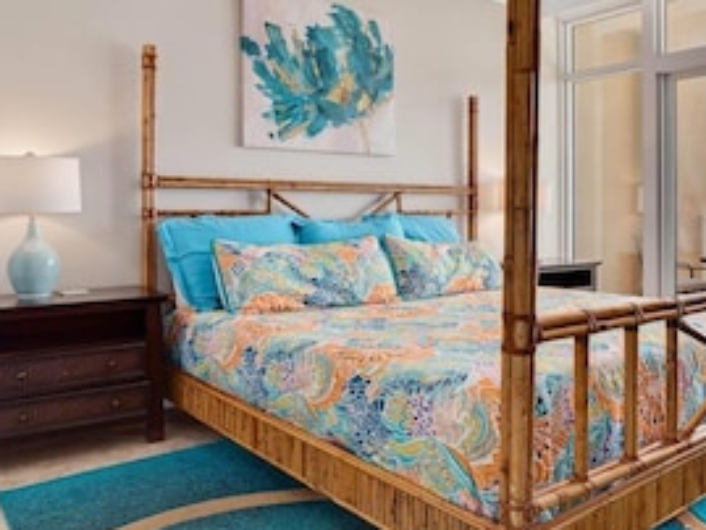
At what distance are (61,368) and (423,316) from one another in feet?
5.13

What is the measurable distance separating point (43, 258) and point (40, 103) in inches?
32.5

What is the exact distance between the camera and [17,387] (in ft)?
9.46

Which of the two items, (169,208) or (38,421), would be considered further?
(169,208)

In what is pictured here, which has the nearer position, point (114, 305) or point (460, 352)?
point (460, 352)

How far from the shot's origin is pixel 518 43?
1501 mm

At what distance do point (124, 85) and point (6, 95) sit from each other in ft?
1.81

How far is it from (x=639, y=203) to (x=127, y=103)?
3686 mm

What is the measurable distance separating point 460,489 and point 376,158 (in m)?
3.02

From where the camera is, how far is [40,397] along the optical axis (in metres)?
2.93

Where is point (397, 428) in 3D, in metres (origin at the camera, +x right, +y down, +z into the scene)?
(0.13, 0.46, 1.92)

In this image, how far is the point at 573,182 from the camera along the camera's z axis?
561cm

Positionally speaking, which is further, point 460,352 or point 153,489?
point 153,489

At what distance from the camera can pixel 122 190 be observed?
3.59 m

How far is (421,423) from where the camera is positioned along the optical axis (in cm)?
185

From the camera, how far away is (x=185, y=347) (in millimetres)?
3204

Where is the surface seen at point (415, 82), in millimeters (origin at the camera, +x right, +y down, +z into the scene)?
(459, -1299, 4639)

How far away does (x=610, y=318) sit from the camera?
5.80ft

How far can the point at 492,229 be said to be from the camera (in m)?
5.06

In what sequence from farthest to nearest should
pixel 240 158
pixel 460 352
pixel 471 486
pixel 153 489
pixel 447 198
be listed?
pixel 447 198, pixel 240 158, pixel 153 489, pixel 460 352, pixel 471 486

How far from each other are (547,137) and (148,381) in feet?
12.5

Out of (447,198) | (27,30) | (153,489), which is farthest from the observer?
(447,198)

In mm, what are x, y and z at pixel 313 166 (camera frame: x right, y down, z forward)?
(-232, -630, 4203)
